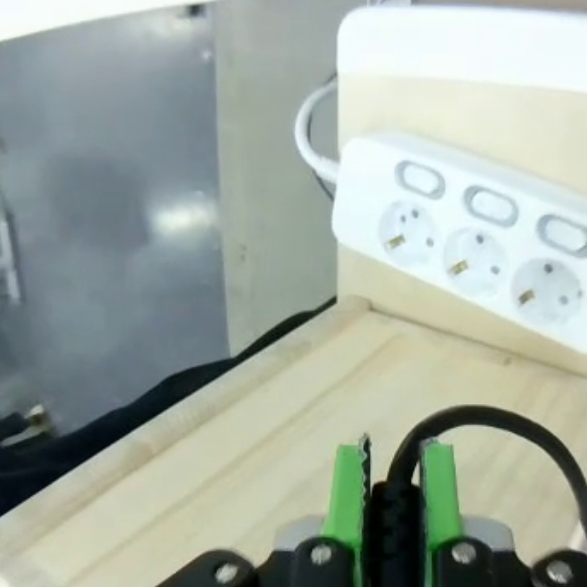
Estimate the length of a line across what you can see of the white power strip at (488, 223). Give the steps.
Actual size ≈ 7.4 cm
Endpoints: (457, 296), (511, 171)
Size in pixels = √((511 - 457)² + (296 - 171)²) = 136 px
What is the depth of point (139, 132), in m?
2.056
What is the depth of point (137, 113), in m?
2.022
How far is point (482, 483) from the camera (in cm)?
26.7
